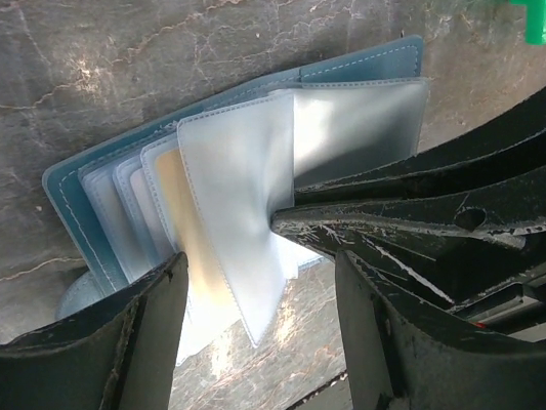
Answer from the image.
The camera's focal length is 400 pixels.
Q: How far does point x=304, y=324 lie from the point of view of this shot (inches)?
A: 9.7
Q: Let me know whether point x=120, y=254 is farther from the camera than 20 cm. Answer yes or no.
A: No.
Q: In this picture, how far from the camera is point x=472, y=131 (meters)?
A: 0.149
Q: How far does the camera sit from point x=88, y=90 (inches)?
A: 4.7
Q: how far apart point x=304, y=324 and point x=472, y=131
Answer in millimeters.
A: 151
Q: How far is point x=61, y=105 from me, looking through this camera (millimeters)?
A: 115
